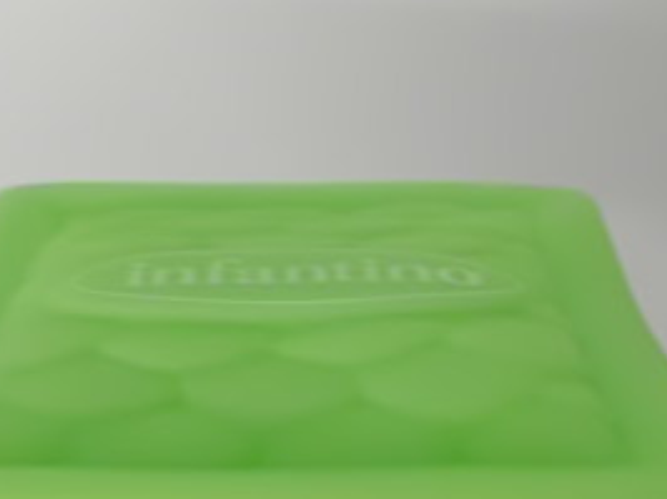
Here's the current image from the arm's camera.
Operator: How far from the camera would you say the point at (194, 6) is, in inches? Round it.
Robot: 10 inches
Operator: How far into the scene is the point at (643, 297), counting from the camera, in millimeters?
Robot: 274 millimeters
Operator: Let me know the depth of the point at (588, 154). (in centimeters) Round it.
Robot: 26 centimeters
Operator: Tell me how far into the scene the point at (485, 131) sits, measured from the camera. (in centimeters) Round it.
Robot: 26 centimeters
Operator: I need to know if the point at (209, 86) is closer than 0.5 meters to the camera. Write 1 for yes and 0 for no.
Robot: 1
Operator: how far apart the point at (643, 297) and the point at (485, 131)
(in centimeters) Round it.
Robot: 5 centimeters
